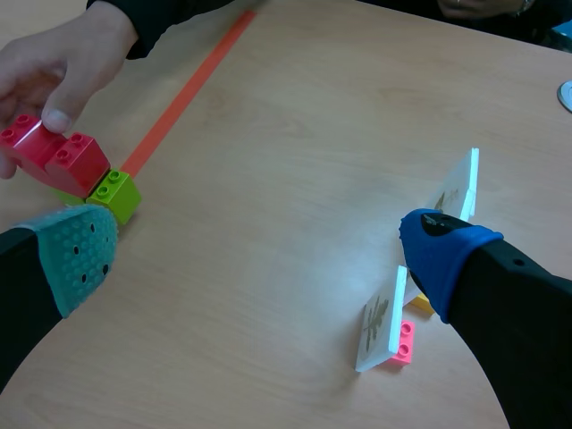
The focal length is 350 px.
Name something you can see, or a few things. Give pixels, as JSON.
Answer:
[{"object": "small pink brick", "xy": [404, 341]}]

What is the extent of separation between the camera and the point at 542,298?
2.57 inches

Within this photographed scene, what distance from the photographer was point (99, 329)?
0.289m

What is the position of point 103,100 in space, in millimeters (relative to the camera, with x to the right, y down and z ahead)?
(-226, -135, 416)

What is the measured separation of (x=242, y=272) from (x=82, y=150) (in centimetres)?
16.3

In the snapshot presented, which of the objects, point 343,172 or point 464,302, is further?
point 343,172

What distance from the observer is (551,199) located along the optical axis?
1.221 ft

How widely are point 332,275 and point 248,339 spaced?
0.092 metres

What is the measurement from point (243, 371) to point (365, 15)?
514 millimetres

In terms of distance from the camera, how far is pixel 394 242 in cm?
33.9

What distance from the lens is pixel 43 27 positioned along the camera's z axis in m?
0.477

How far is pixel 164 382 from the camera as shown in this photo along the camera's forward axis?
0.889 feet

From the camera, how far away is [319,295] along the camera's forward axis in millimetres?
311

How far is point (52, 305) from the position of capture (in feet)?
0.283

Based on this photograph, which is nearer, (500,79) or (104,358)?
(104,358)

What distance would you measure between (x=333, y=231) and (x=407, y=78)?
0.253 meters

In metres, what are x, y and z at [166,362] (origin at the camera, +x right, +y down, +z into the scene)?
(-0.100, 0.120, 0.278)

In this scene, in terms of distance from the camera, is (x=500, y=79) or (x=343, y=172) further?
(x=500, y=79)
